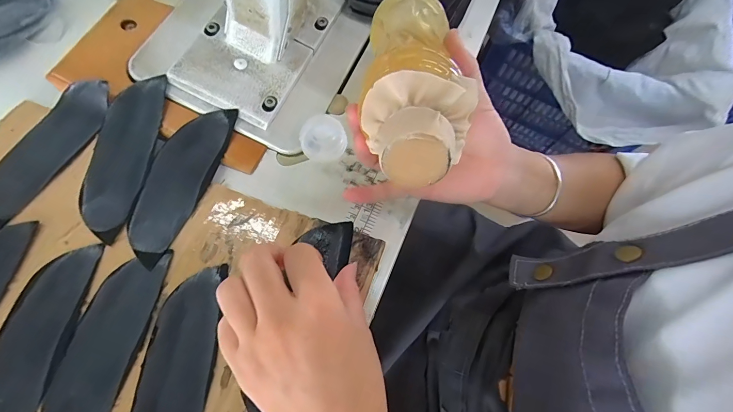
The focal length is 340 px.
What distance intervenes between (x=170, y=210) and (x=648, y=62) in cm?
90.2

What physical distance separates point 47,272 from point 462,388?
14.73 inches

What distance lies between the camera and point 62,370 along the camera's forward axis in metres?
0.242

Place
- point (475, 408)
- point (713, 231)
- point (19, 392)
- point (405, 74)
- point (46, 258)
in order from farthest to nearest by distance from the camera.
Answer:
1. point (475, 408)
2. point (46, 258)
3. point (19, 392)
4. point (713, 231)
5. point (405, 74)

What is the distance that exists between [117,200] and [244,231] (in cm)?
10.8

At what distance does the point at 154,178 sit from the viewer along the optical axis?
0.295 metres

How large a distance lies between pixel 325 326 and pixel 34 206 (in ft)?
0.897

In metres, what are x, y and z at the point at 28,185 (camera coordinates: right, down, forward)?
(-0.277, -0.017, 0.280)

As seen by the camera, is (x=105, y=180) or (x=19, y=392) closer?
(x=19, y=392)

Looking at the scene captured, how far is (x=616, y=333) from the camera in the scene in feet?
0.655

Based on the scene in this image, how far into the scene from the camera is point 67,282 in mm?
263

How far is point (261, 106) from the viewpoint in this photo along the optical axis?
1.042ft

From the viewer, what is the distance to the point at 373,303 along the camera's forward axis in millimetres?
283

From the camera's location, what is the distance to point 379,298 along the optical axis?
11.24 inches

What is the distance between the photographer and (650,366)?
197 millimetres

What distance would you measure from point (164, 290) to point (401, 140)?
22.3 cm

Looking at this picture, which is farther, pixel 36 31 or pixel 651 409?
pixel 36 31

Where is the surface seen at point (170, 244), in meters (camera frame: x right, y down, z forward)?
(-0.159, 0.032, 0.278)

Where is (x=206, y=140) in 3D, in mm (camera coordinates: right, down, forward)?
(-145, -60, 310)

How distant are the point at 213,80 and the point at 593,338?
359 mm

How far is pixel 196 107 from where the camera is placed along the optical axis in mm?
314

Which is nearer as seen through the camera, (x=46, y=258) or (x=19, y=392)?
(x=19, y=392)

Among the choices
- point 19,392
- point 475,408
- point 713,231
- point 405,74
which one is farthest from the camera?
point 475,408
